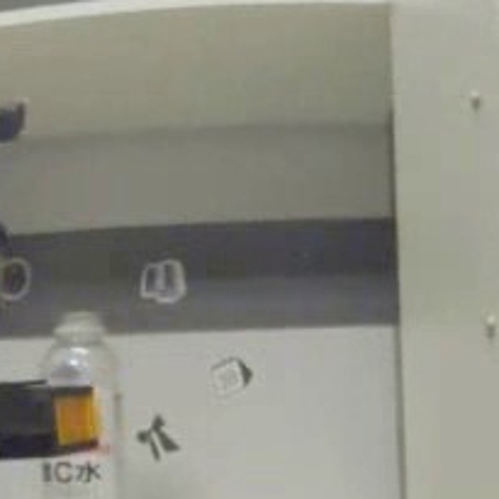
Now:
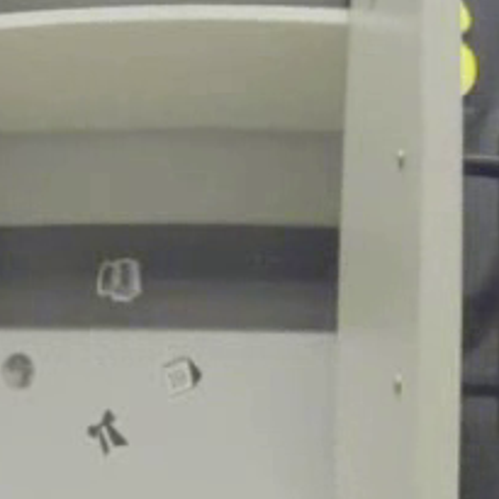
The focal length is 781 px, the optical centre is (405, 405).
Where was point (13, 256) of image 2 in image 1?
[52, 263]
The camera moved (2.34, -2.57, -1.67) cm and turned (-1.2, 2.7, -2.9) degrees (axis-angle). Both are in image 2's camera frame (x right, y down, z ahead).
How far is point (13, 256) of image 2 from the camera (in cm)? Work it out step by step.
Match in image 1: (52, 263)
Lens distortion: too large to triangulate
Depth by eye: about 73.2 cm
